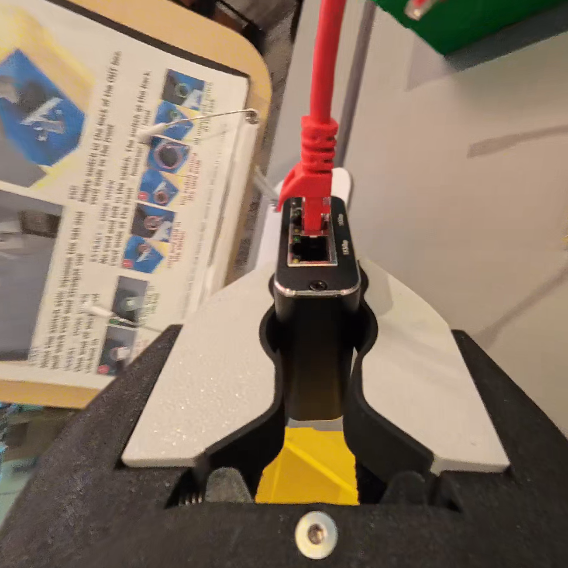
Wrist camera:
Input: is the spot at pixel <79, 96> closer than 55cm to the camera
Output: yes
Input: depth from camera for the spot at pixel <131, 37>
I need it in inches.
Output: 12in
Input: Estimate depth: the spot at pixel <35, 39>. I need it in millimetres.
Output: 285mm
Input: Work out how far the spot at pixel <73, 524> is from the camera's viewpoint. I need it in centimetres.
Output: 6cm
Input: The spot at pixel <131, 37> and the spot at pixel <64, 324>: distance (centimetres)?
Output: 23cm
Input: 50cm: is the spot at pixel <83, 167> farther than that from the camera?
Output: no
